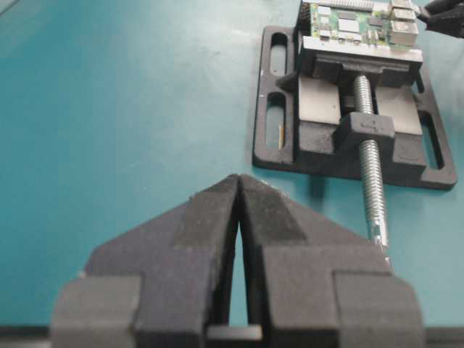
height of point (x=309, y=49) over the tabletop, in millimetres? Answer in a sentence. Its height is 55 millimetres.
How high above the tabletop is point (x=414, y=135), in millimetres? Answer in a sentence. Its height is 29 millimetres.
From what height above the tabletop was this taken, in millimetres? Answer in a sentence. The camera is at 281 millimetres.
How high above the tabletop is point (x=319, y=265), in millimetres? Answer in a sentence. It's 224 millimetres up.
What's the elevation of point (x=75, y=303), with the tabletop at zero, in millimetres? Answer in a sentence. It's 223 millimetres up.
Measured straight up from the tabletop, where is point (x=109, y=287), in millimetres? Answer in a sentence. Its height is 222 millimetres.
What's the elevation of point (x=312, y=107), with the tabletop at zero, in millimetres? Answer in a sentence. Its height is 29 millimetres.
